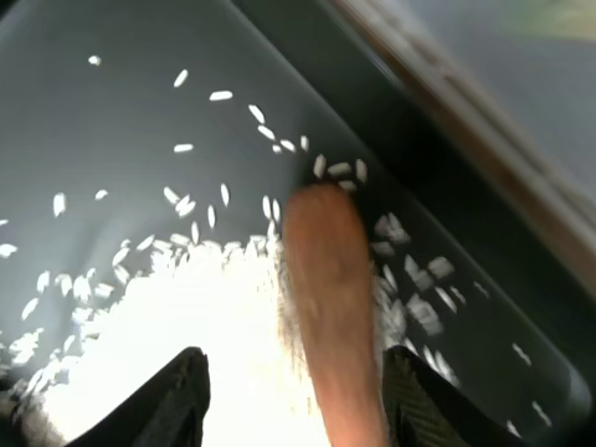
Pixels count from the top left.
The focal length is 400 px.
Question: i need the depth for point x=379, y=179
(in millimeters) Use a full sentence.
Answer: Point x=379, y=179 appears at a camera distance of 143 mm.

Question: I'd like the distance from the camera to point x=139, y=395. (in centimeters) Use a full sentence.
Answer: The z-distance from the camera to point x=139, y=395 is 6.7 cm.

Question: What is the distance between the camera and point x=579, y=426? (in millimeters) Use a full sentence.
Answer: From where the picture was taken, point x=579, y=426 is about 153 mm away.

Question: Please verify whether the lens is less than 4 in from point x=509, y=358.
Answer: Nope.

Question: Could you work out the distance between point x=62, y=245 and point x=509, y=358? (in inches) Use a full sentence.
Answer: The straight-line distance between point x=62, y=245 and point x=509, y=358 is 6.7 in.

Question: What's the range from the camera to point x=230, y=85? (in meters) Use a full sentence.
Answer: From the viewpoint of this photo, point x=230, y=85 is 0.137 m away.

